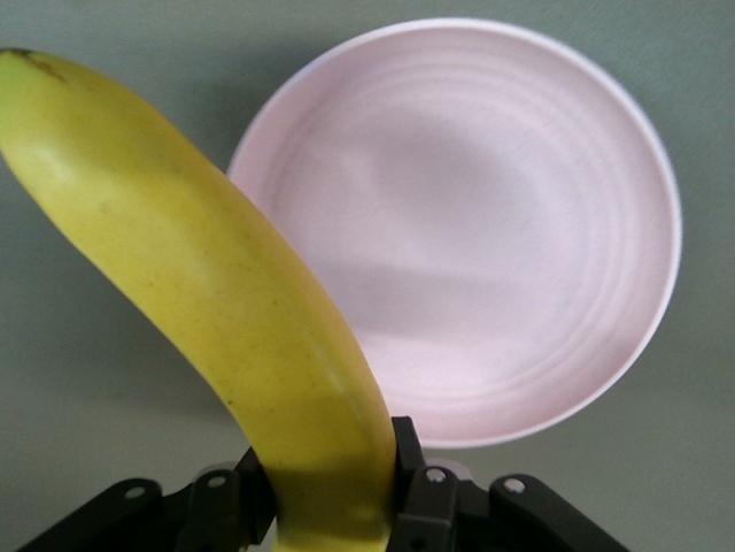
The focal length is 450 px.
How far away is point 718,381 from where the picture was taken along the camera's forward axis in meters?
0.220

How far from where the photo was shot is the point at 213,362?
0.102 metres

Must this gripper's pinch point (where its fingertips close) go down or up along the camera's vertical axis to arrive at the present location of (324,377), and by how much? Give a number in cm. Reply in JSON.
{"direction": "up", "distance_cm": 3.6}

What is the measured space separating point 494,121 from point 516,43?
30mm

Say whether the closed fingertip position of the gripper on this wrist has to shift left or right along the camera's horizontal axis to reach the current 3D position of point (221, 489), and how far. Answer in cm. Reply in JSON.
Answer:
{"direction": "left", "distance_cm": 2.7}

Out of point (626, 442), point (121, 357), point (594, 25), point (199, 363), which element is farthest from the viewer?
point (121, 357)

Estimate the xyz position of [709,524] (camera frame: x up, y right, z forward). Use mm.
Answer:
(-143, 196, 255)

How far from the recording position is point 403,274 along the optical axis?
0.718 feet

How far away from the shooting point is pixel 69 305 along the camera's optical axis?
10.68 inches

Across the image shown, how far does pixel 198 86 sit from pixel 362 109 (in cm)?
8.1

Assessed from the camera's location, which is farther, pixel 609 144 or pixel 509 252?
pixel 509 252

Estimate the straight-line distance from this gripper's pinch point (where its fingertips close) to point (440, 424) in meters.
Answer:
0.092

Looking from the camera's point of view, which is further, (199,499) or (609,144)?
(609,144)

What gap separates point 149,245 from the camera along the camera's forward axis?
0.093 meters

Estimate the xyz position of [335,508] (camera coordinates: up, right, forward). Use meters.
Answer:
(-0.061, -0.009, 0.117)

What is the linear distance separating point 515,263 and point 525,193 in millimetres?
33

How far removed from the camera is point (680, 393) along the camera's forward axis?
22.6 cm

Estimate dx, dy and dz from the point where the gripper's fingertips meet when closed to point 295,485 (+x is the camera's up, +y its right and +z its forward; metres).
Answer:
(0.005, -0.009, -0.048)

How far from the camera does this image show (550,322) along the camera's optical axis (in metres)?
0.213

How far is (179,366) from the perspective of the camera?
0.276m

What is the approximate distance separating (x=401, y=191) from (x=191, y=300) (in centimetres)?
12.6

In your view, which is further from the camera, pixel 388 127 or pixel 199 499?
pixel 388 127

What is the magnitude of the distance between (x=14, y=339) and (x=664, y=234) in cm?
37.7

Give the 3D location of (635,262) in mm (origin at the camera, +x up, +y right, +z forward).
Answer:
(6, 114, 189)

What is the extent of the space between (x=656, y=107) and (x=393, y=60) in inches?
4.26

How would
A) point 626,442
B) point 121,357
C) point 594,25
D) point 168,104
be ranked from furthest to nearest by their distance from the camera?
point 121,357, point 626,442, point 168,104, point 594,25

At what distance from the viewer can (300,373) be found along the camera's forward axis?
10.4cm
